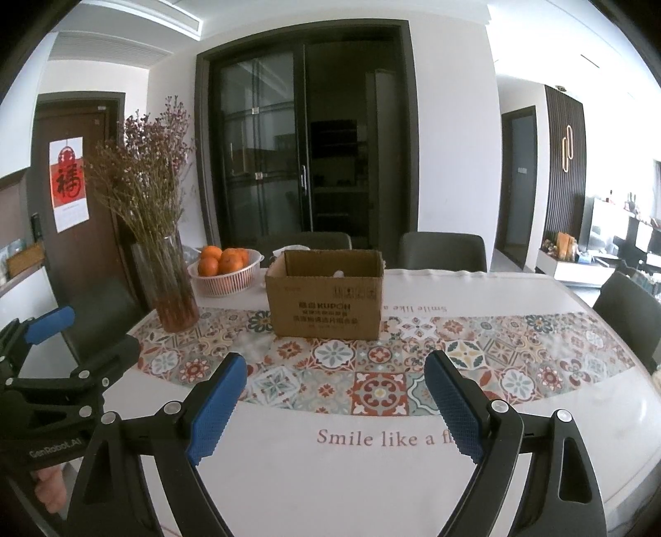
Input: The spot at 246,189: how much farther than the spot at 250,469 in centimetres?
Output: 146.7
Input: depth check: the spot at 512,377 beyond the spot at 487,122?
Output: no
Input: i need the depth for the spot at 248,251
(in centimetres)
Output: 88.8
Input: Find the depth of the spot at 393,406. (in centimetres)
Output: 37.3
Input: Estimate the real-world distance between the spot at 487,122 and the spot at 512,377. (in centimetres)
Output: 162.8
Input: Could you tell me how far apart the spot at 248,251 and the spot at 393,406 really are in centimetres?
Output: 73.1
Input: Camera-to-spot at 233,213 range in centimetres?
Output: 183.2
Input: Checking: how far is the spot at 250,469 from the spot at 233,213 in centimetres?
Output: 188.3
